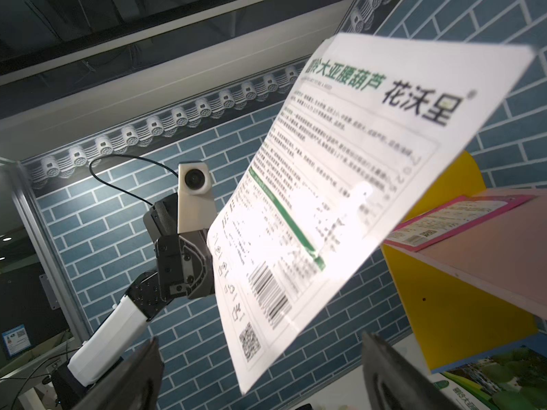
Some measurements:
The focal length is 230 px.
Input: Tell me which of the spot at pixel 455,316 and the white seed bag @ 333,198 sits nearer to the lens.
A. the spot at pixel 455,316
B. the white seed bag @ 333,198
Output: B
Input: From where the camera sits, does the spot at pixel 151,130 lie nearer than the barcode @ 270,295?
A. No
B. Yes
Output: A
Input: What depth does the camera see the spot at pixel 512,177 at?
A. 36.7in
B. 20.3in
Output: B
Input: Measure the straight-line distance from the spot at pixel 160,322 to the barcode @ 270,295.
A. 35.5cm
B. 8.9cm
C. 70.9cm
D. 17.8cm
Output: C
